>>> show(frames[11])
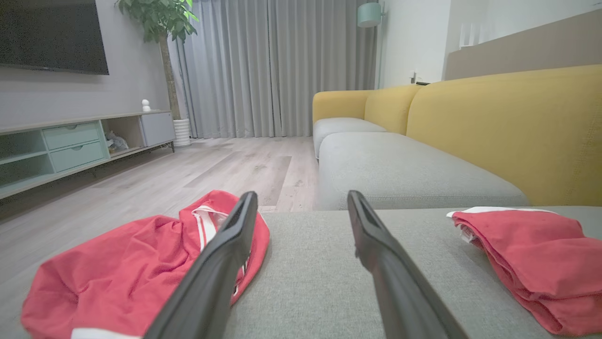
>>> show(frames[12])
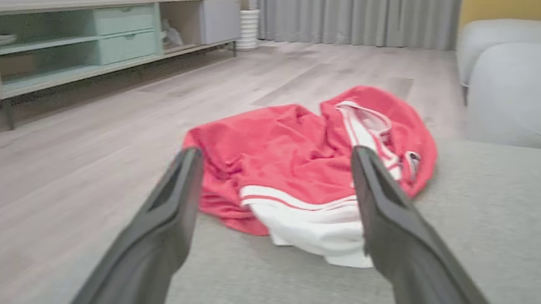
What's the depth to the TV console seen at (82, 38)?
Its depth is about 1.86m.
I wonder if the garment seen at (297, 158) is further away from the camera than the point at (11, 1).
No.
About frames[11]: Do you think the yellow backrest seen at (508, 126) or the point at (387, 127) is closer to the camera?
The yellow backrest seen at (508, 126) is nearer.
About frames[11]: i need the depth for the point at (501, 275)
The camera is 0.25m from the point at (501, 275).
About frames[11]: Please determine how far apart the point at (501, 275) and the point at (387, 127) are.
Around 1.86m, point to point.
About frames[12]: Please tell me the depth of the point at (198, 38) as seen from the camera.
It's roughly 2.70m from the lens.
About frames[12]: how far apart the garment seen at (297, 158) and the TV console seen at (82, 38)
I'd say 1.87m.
